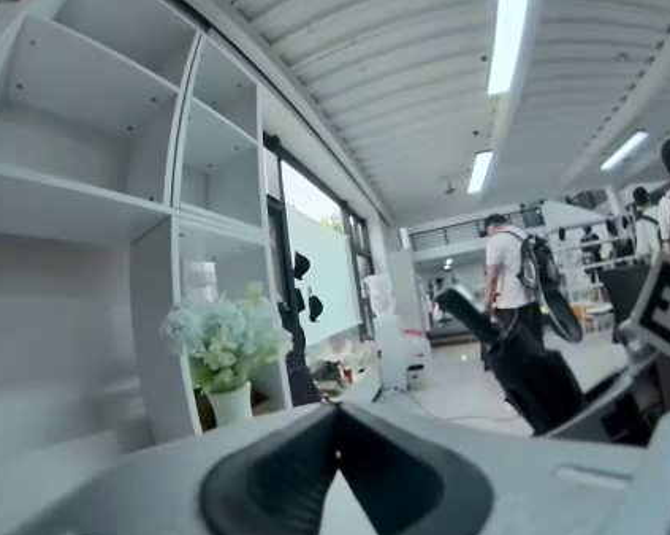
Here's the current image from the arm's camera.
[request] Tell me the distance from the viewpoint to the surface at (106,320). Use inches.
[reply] 17.1
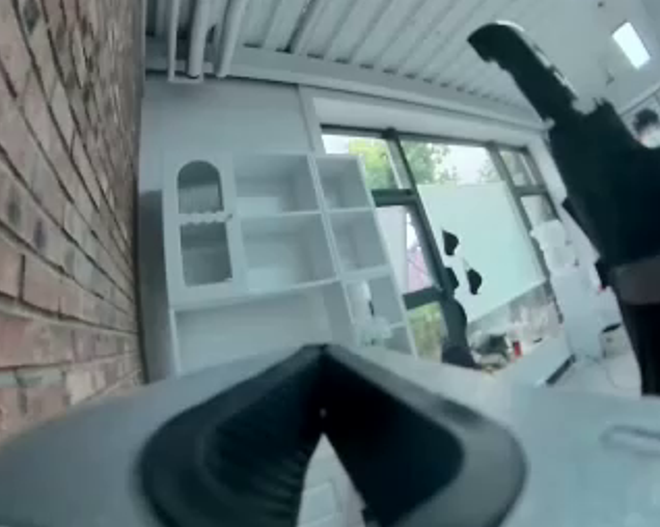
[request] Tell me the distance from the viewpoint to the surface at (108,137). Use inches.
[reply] 23.9
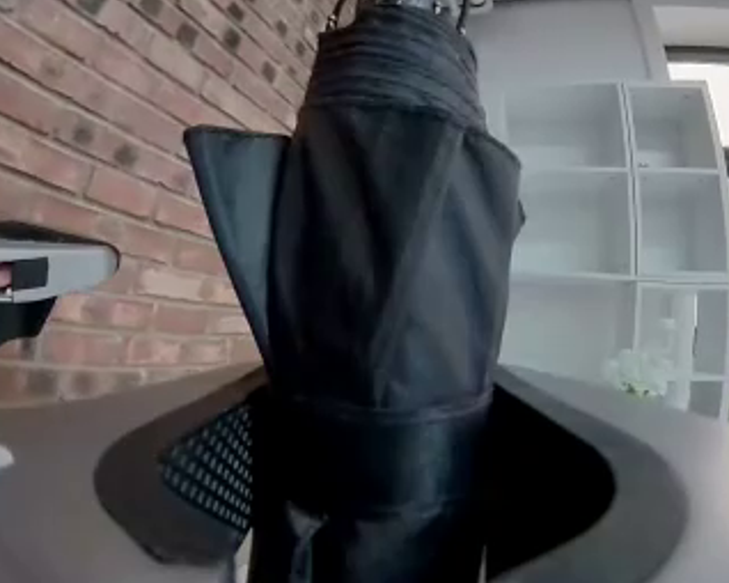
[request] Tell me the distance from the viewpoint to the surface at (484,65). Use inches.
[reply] 51.7
